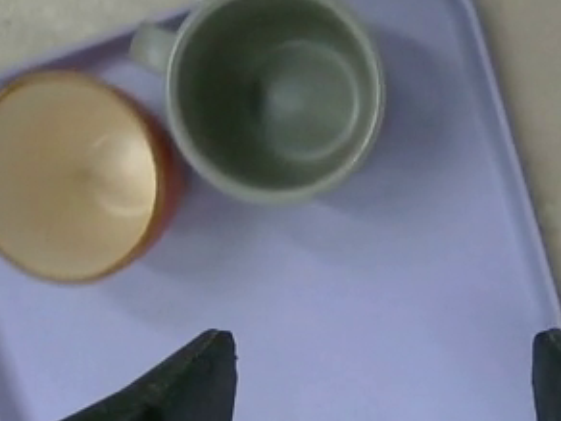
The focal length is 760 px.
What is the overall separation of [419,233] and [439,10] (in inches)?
3.14

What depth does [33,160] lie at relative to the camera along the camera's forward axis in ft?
0.823

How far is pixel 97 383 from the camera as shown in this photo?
308 millimetres

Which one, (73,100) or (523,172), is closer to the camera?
(73,100)

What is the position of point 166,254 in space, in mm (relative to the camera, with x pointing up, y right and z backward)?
(-17, -43, -297)

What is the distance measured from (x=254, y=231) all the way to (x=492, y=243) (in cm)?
8.9

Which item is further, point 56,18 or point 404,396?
point 56,18

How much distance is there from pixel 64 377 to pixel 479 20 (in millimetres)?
209

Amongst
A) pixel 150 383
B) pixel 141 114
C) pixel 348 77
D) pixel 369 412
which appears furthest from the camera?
pixel 369 412

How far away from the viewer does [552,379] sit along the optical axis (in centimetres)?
12.7

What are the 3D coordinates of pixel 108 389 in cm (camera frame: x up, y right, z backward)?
(-7.1, -6.7, -30.7)

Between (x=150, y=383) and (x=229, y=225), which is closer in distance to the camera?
(x=150, y=383)

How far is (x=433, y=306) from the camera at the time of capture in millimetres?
276

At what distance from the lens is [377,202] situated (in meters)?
0.278

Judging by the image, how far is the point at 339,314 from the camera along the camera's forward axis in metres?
0.284

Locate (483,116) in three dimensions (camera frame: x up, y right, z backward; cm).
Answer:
(3.4, 7.3, -26.7)

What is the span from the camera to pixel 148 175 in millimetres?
239

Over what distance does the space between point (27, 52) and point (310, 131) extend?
0.115m

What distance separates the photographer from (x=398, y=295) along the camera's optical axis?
0.279 meters

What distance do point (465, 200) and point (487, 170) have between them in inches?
0.53

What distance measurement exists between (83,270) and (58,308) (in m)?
0.070

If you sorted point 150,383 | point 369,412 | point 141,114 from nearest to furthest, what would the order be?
point 150,383 < point 141,114 < point 369,412

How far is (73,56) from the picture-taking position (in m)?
0.290
